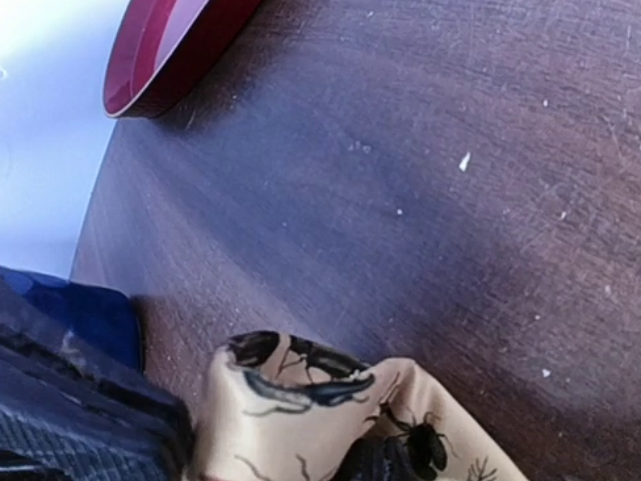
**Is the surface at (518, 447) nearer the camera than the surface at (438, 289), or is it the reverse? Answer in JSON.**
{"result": "surface at (518, 447)"}

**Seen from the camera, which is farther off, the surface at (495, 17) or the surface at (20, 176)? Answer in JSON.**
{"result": "surface at (20, 176)"}

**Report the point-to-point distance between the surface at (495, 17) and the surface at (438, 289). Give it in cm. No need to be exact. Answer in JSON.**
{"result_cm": 7}

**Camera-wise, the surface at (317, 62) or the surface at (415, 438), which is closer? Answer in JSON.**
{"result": "surface at (415, 438)"}

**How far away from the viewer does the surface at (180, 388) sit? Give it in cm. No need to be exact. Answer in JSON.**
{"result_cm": 19}

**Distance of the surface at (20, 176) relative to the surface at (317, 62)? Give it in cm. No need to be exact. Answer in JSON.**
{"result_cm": 39}

